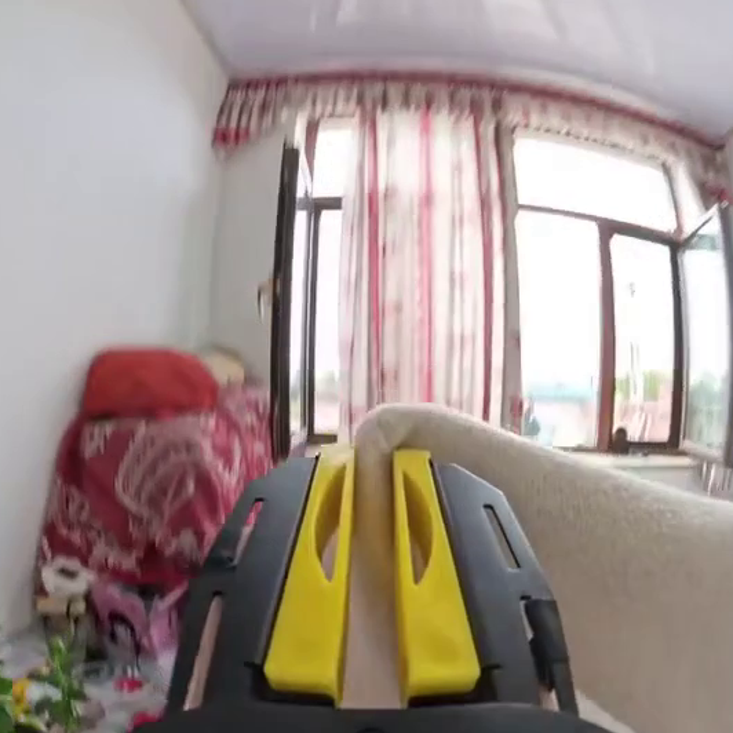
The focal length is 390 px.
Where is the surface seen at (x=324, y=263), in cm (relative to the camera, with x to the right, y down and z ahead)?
(-24.2, -59.8, 222.8)

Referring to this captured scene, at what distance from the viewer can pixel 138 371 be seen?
126.6cm

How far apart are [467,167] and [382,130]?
1.710 ft

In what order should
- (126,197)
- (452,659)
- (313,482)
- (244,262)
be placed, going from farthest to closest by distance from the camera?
(244,262), (126,197), (313,482), (452,659)

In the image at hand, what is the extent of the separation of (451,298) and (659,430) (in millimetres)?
1698

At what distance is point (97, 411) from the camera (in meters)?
1.166

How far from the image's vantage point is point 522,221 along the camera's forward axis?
7.264ft

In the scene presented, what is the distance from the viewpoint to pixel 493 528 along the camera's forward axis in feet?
0.279

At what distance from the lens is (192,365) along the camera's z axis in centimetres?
142.0

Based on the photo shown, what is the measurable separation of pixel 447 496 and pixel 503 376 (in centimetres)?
215.7

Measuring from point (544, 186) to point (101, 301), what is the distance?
2455mm

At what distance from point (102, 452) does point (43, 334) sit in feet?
1.442

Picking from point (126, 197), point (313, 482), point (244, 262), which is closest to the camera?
point (313, 482)

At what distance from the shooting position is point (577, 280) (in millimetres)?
2230

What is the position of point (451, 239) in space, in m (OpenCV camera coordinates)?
(0.461, -0.722, 2.104)

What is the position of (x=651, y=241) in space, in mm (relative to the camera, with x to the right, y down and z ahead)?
(1975, -981, 2268)

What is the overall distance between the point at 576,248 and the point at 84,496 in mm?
2798

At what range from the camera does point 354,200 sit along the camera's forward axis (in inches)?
82.29

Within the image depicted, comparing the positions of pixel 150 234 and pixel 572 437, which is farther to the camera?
pixel 572 437

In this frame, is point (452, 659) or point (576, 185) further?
point (576, 185)

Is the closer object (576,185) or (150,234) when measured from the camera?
(150,234)

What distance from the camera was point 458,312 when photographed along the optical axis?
6.905 ft

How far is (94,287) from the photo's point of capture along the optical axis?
124.5 cm
